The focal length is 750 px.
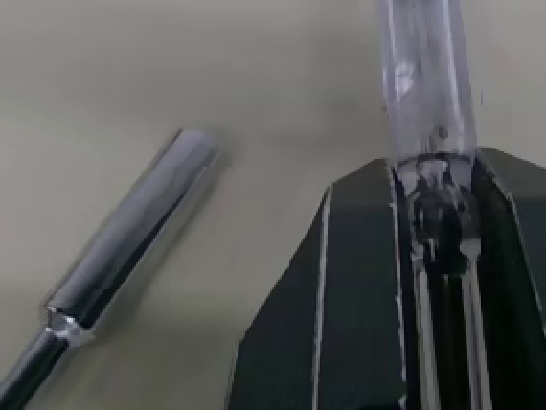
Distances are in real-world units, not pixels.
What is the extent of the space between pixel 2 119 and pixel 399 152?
6.4 centimetres

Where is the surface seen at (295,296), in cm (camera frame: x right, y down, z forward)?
(0.2, 0.8, 6.9)

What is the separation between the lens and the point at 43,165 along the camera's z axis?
0.117m

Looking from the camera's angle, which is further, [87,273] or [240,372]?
[87,273]

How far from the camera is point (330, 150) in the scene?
11.2cm

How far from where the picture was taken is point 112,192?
114mm

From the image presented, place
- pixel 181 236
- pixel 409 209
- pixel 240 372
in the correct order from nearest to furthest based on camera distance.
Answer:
1. pixel 240 372
2. pixel 409 209
3. pixel 181 236

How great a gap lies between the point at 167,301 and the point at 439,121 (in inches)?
1.77

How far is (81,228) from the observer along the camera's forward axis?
11.2 centimetres

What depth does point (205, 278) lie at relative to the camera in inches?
4.23

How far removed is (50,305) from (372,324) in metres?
0.054

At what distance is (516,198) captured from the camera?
0.247ft

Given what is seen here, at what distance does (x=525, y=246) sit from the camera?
6.8cm

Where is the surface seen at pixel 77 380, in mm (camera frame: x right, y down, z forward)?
(-26, 23, 104)

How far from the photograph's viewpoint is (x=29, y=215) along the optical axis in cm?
11.4

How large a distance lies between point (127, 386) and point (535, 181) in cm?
5.9
